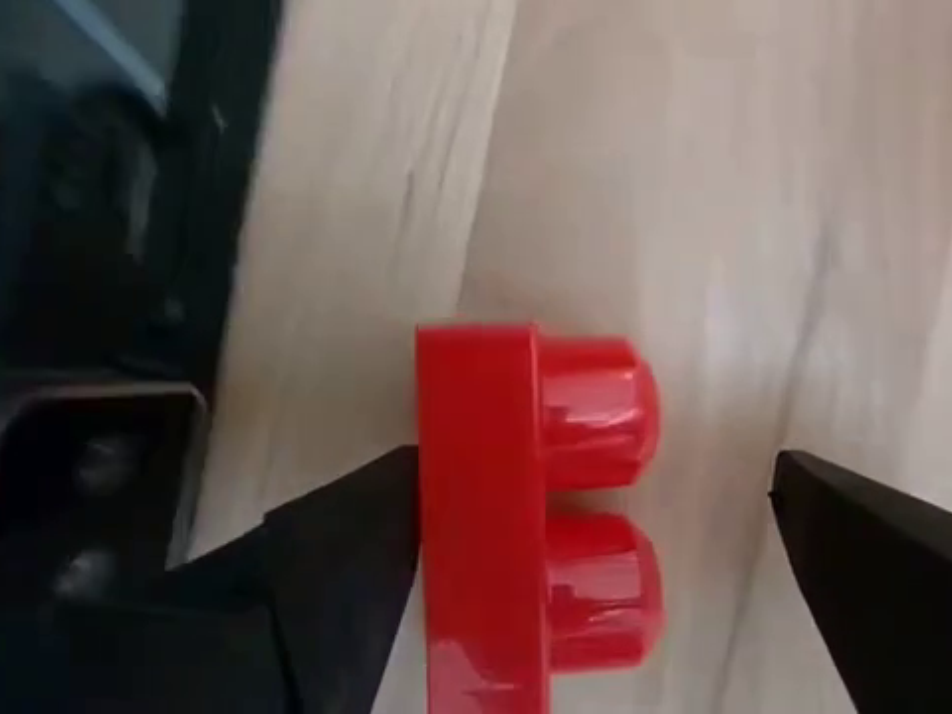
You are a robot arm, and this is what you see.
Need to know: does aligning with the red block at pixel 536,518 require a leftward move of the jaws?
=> yes
